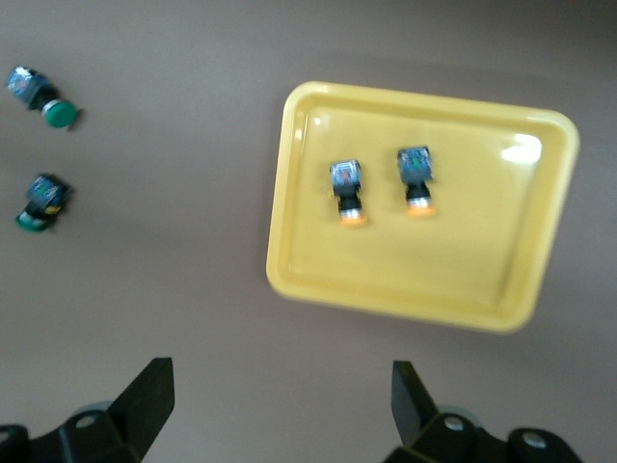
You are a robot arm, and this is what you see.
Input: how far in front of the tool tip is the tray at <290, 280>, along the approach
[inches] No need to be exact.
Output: about 13 inches
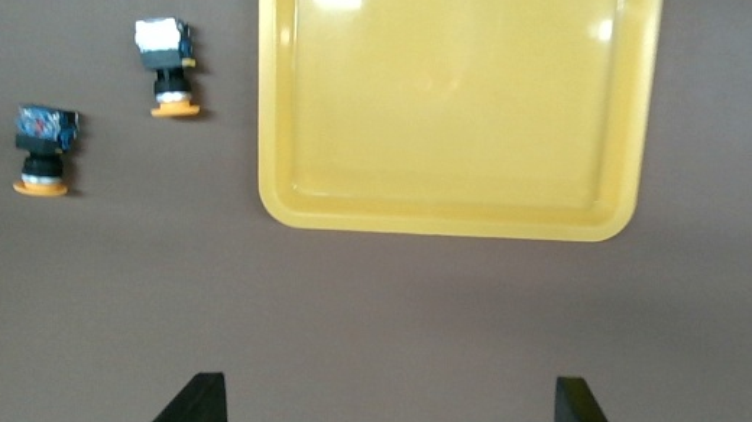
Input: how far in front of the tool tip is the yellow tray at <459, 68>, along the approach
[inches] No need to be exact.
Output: about 14 inches
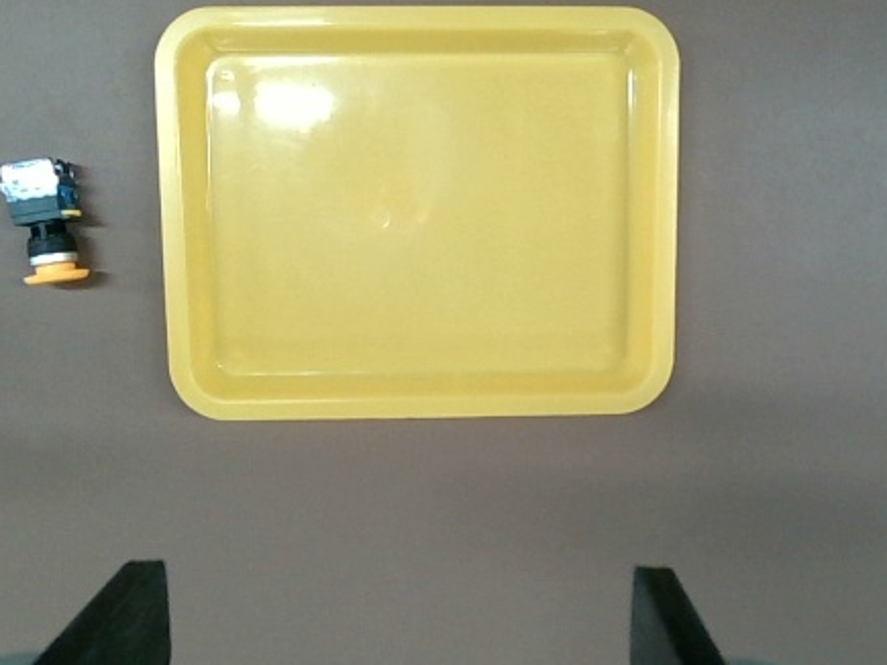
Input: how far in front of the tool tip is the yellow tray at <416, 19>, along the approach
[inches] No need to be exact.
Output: about 14 inches
